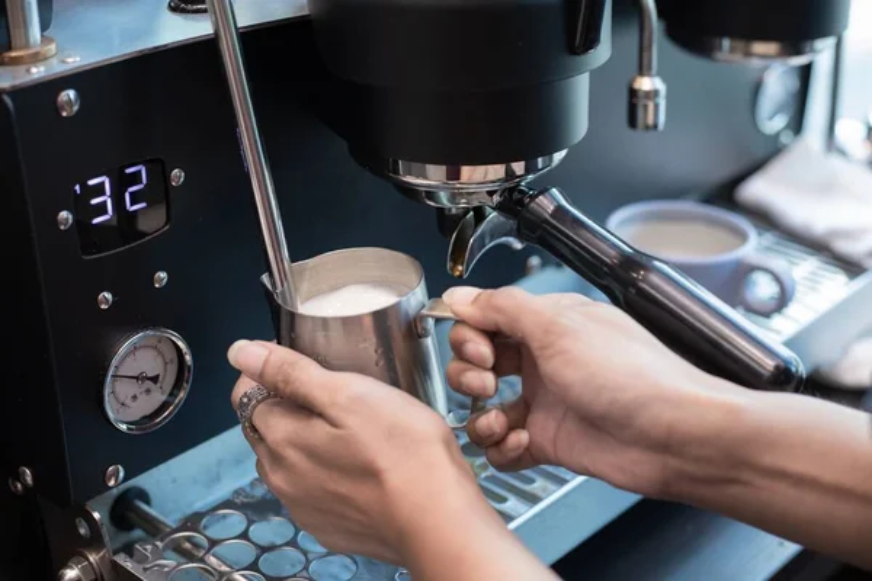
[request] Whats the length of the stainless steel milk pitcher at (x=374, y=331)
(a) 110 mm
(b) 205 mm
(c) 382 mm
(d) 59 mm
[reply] a
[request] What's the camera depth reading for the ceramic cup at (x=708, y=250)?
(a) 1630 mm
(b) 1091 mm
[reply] b
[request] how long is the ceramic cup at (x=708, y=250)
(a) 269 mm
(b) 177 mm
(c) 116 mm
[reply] c
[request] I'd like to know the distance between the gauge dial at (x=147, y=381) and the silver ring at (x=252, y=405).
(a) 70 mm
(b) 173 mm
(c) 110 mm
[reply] a
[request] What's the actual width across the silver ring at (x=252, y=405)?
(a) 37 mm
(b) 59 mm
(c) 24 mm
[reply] c
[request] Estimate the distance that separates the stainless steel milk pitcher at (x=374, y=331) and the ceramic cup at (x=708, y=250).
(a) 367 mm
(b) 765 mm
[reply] a
